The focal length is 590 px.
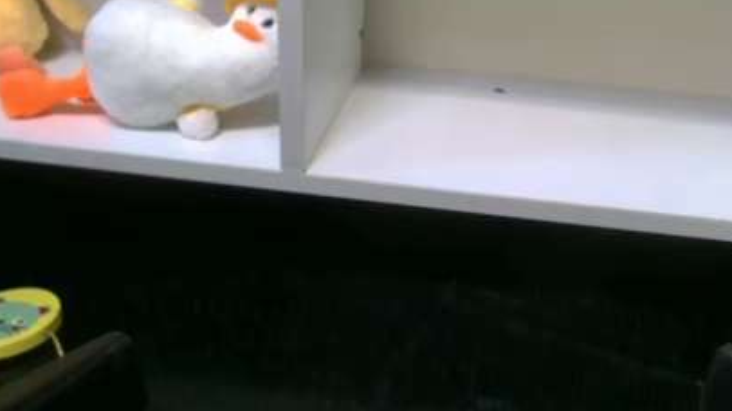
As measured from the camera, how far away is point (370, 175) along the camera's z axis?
0.318 meters

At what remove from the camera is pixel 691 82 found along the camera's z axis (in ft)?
1.489

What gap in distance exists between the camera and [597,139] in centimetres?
37.4

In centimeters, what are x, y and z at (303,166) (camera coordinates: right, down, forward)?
(-3.1, -2.0, 30.9)

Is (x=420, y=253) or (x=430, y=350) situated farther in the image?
(x=420, y=253)

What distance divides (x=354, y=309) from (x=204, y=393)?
91 mm

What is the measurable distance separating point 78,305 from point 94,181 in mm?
124

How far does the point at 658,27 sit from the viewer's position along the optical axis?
1.427ft

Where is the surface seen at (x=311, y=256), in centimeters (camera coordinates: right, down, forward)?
(-3.4, 3.2, 38.4)

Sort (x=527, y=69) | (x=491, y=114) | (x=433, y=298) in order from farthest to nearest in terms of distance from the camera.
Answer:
(x=527, y=69) > (x=491, y=114) > (x=433, y=298)

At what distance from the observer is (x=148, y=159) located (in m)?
0.321

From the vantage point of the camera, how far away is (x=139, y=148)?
0.326 meters

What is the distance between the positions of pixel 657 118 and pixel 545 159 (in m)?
0.129

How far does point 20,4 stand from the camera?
41.3cm

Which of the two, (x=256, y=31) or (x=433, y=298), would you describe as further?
(x=433, y=298)

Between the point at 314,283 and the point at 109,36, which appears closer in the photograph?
the point at 109,36

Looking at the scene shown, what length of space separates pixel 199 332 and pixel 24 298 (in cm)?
9.5

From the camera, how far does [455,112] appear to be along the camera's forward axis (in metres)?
0.400

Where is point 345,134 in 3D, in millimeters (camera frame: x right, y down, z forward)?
(-12, -44, 361)

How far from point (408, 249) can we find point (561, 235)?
0.354ft

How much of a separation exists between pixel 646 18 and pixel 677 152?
133mm

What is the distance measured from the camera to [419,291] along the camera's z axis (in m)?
0.358

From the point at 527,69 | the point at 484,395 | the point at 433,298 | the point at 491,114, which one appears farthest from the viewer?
the point at 527,69
